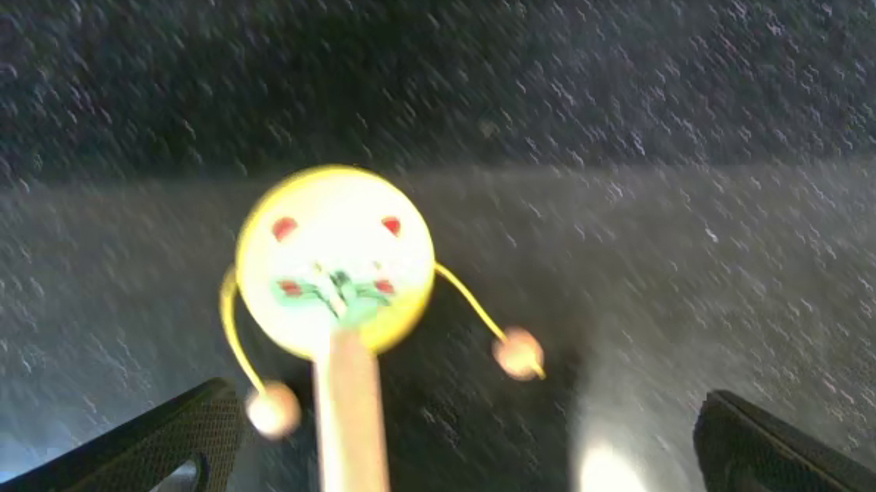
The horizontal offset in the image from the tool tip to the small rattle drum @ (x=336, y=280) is 3.3 centimetres to the left.
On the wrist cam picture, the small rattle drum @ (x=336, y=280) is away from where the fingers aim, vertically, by 1.1 centimetres up.
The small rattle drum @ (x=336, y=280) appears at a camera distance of 11.7 centimetres.
